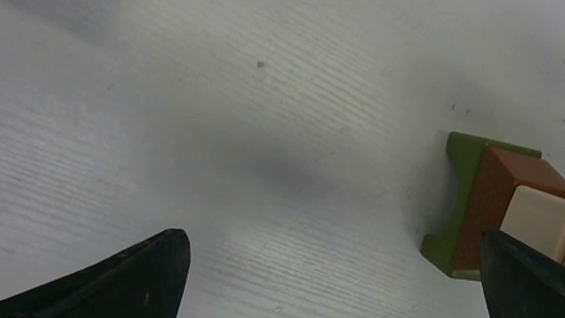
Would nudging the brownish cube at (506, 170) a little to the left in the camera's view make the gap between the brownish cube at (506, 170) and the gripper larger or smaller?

smaller

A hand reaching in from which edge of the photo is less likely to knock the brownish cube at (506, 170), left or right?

left

